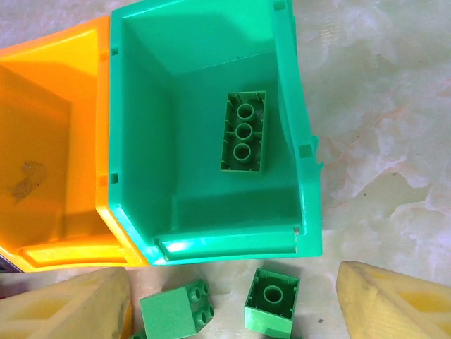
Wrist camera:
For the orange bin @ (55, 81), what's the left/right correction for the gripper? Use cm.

16.4 centimetres to the left.

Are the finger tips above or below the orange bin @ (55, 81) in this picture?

Below.

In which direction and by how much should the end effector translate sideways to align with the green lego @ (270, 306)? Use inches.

1.1 inches to the right.

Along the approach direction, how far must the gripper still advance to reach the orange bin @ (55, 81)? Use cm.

Approximately 19.8 centimetres.

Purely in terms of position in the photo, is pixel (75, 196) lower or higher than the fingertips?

Higher.

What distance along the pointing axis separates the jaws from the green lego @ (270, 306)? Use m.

Approximately 0.058 metres.

